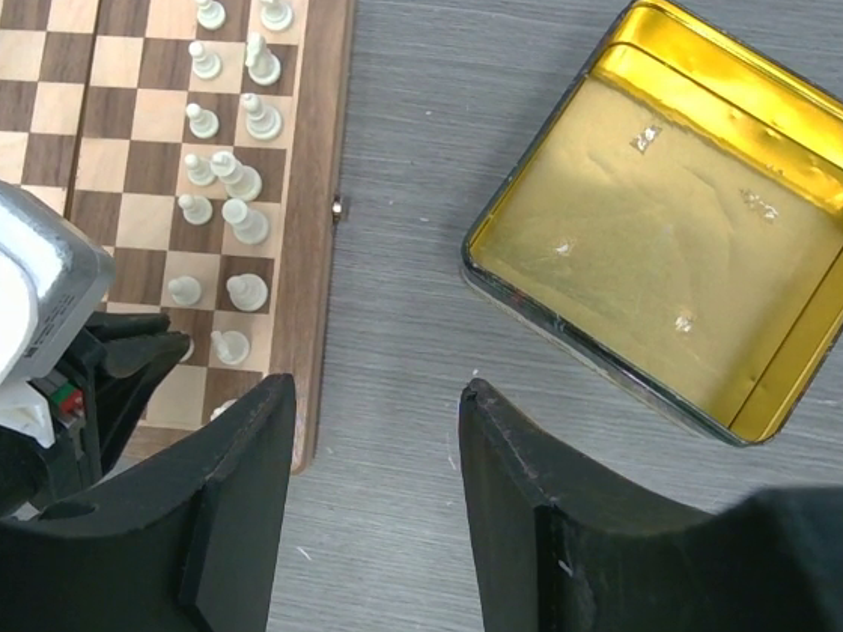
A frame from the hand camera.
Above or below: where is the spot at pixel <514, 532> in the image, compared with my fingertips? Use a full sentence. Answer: In the image, the spot at pixel <514, 532> is below the fingertips.
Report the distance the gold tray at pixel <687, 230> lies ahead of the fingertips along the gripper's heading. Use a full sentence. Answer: The forward offset of the gold tray at pixel <687, 230> from the gripper's fingertips along the tool axis is 18.3 centimeters.
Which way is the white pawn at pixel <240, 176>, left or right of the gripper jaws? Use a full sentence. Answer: Relative to the gripper, the white pawn at pixel <240, 176> is on the left.
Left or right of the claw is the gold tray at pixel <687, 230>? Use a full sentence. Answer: Horizontally, the gold tray at pixel <687, 230> is offset from the gripper to the right.
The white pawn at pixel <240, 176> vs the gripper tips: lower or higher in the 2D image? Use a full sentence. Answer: In the 2D image, the white pawn at pixel <240, 176> appears higher than the gripper tips.
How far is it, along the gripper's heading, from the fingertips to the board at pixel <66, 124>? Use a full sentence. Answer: The board at pixel <66, 124> lies ahead of the gripper tips, along the gripper axis, by 23.6 centimeters.
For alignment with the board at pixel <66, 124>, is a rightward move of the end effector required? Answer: nope
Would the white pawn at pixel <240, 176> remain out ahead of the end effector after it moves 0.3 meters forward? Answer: nope
